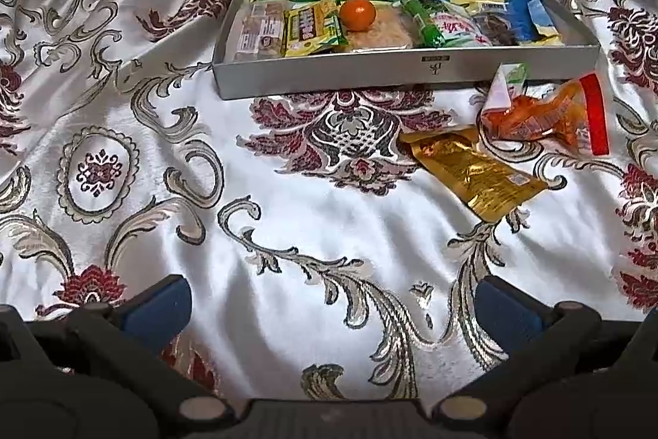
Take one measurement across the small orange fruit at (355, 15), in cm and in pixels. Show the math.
True size ≈ 3.5 cm
Edges: (338, 15), (376, 15)
Size in the image = 376 - 338 = 38 px
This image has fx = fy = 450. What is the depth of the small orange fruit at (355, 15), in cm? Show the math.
Depth = focal length * true size / size in the image = 450 * 3.5 / 38 = 41.4 cm
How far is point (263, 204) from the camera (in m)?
0.298
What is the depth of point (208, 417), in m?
0.057
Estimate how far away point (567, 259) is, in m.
0.245
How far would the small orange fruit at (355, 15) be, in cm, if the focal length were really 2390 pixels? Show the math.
Depth = focal length * true size / size in the image = 2390 * 3.5 / 38 = 220.1 cm
